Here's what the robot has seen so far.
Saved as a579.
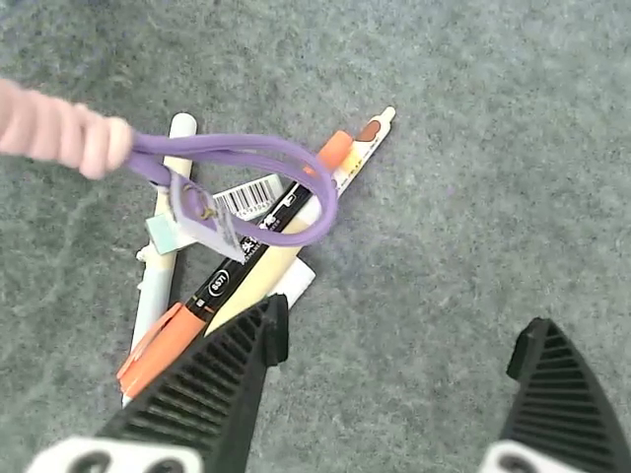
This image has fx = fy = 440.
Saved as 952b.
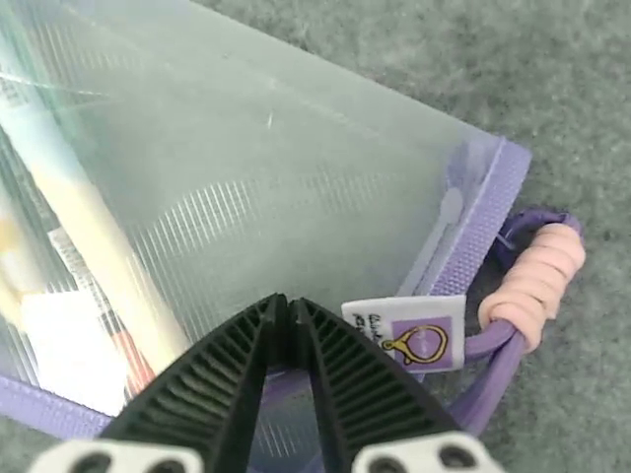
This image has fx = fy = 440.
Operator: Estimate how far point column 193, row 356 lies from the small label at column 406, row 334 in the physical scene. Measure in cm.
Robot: approx. 5.2 cm
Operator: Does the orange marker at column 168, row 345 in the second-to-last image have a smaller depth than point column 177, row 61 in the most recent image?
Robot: no
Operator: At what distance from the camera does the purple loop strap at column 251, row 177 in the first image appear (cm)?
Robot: approx. 21.3 cm
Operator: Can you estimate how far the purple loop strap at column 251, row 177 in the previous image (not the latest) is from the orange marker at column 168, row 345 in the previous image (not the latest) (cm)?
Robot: approx. 8.4 cm
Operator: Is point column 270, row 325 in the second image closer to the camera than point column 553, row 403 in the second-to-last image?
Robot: no
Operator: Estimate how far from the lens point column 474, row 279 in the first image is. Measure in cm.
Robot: approx. 22.3 cm
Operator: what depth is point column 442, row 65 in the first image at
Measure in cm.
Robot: approx. 23.3 cm
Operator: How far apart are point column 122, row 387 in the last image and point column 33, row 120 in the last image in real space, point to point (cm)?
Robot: approx. 8.9 cm
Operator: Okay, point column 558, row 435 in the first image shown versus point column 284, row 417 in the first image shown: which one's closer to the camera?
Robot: point column 558, row 435 in the first image shown
